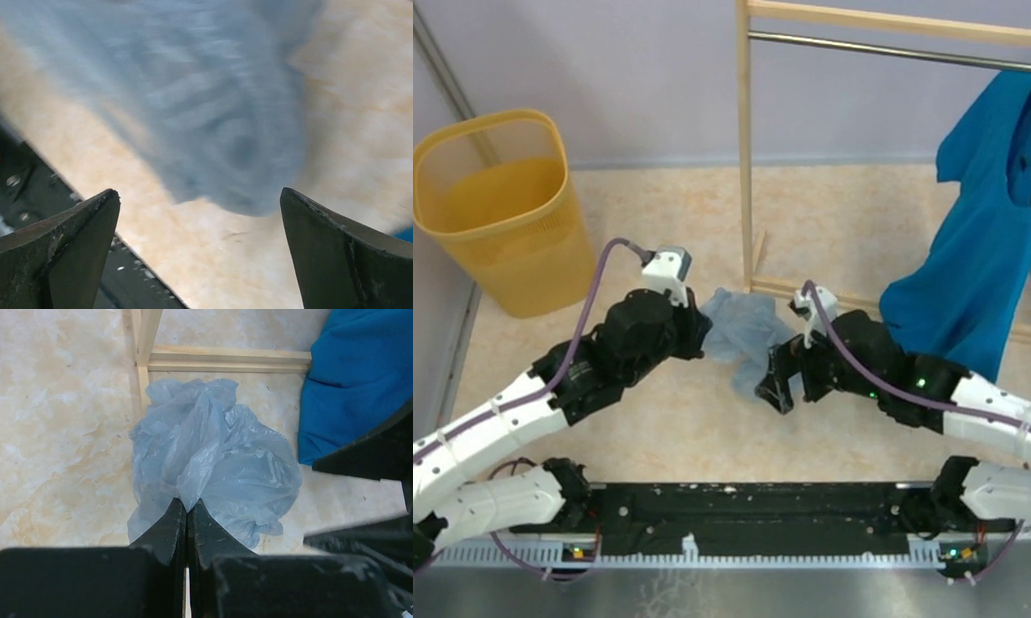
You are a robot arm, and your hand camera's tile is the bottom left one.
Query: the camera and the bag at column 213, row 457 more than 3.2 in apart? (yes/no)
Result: Yes
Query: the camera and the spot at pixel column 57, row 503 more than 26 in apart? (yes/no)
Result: No
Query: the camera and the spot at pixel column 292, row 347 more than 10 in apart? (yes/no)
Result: Yes
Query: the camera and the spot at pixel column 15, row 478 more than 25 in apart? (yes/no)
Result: No
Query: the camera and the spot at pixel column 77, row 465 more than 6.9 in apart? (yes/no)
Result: Yes
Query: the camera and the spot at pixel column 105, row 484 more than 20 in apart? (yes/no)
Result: No
